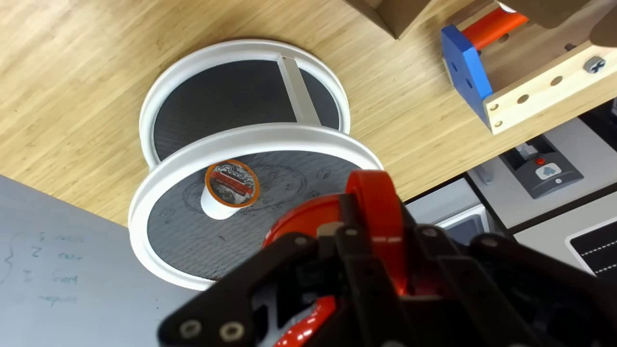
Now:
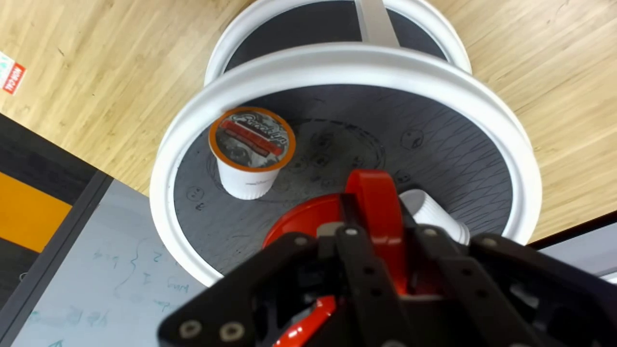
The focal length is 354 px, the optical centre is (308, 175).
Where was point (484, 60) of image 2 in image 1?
[356, 99]
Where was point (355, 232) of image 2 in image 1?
on the gripper
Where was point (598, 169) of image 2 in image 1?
[420, 165]
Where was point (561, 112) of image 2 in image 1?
[400, 131]
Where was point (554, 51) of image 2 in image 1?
[397, 96]
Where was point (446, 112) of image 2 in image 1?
[344, 161]
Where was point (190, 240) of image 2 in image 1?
[153, 245]
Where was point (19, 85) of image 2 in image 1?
out of view
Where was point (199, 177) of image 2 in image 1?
[174, 201]
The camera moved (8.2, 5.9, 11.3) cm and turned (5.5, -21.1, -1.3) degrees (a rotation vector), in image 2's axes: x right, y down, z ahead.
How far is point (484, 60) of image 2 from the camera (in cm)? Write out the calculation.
Match in image 1: (356, 99)
Lens distortion: small
With the camera's turn undone = (356, 99) rotated by (-5.5, 21.1, 1.3) degrees = (502, 130)
Shift in y = 130 - 60 = 70 px
Pixels from centre = 130 - 175 = -45 px
Depth = (focal length * move down - pixels from centre * move ahead) / shift = (354 * 5.9 - (-45) * 11.3) / 70 = (2088.6 - (-508.5)) / 70 = 2597.1 / 70 = 37.1 cm
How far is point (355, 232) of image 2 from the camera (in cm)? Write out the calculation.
Match in image 1: it moves with the camera, so can't triangulate
Estimated depth ~ 12.7 cm
